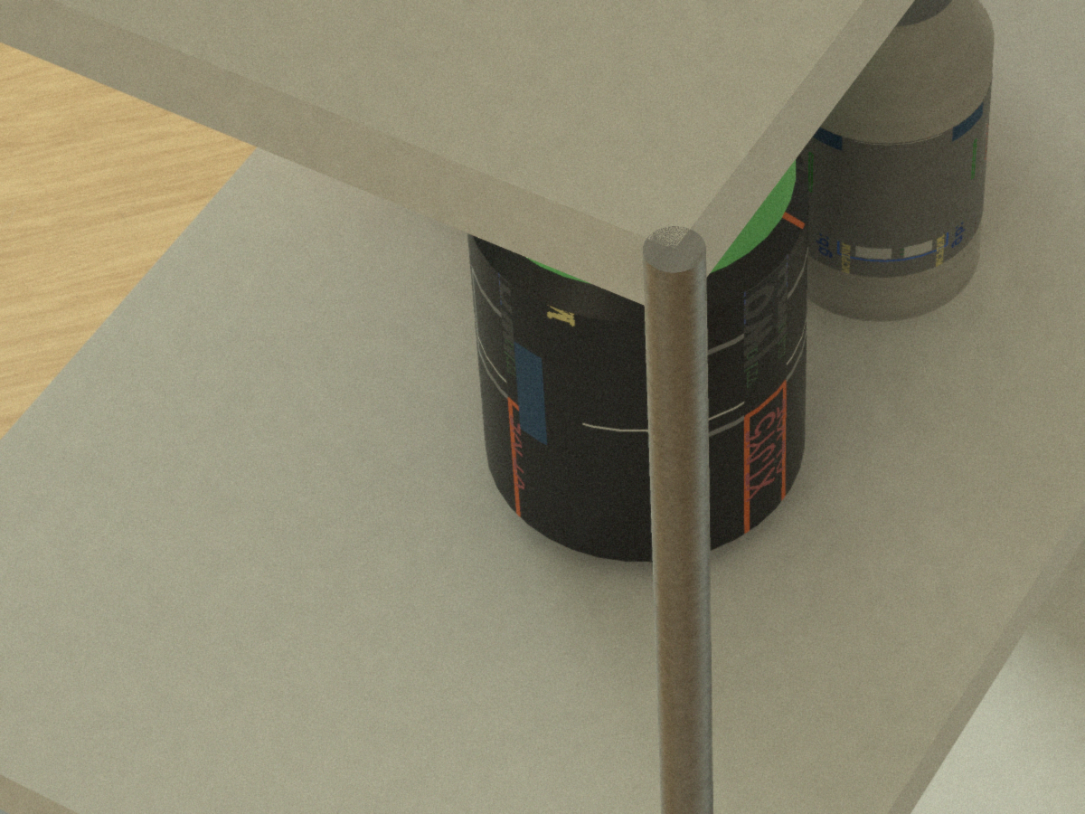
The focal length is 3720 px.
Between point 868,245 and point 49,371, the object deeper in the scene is point 49,371.
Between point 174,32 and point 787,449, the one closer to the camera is point 174,32.
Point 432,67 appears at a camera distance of 558 mm.
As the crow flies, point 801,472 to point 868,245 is 54 mm.
